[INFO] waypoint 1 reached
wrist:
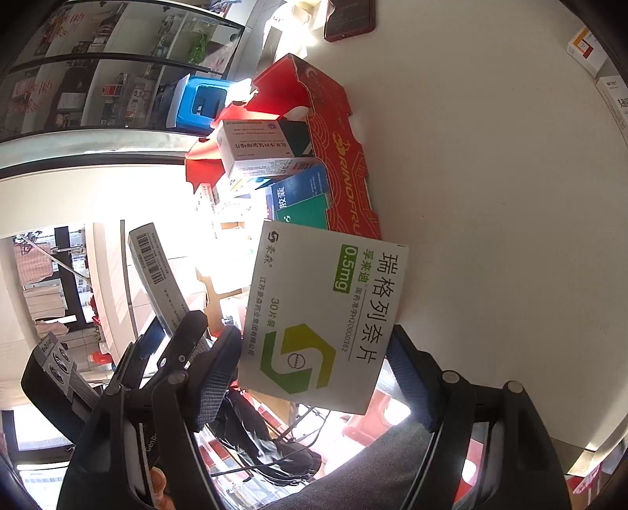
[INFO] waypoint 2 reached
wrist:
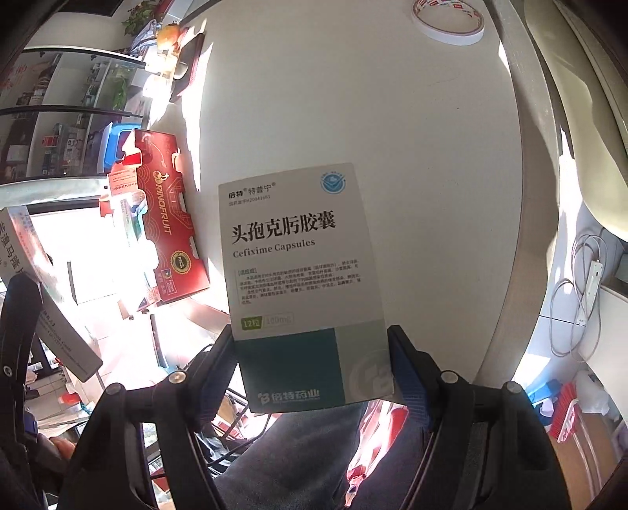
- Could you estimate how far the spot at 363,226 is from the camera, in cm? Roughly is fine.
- 11 centimeters
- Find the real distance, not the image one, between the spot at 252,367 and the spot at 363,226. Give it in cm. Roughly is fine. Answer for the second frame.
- 8 centimeters
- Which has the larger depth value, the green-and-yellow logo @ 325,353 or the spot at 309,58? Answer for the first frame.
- the spot at 309,58
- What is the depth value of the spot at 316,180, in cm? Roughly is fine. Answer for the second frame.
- 11 centimeters
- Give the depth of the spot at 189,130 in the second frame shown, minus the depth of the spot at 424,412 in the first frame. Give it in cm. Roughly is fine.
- 27 centimeters
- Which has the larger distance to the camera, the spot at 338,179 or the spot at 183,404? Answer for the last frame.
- the spot at 338,179
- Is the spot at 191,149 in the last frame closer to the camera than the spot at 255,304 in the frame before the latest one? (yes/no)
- no
